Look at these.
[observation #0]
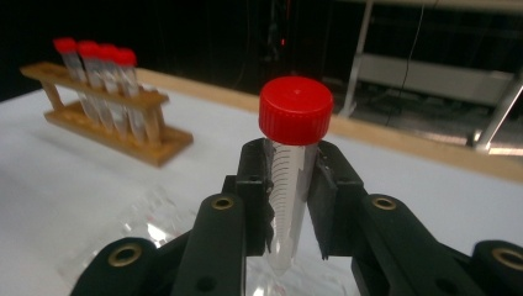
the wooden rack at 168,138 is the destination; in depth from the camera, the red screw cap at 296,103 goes farther
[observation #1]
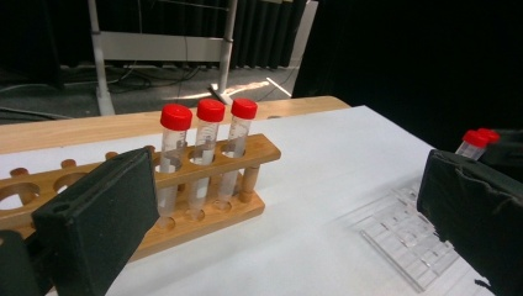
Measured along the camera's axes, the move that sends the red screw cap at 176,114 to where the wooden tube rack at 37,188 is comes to 8 cm to the left, 5 cm down and 2 cm back.
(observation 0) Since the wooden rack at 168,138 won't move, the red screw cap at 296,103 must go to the left in the image to meet it.
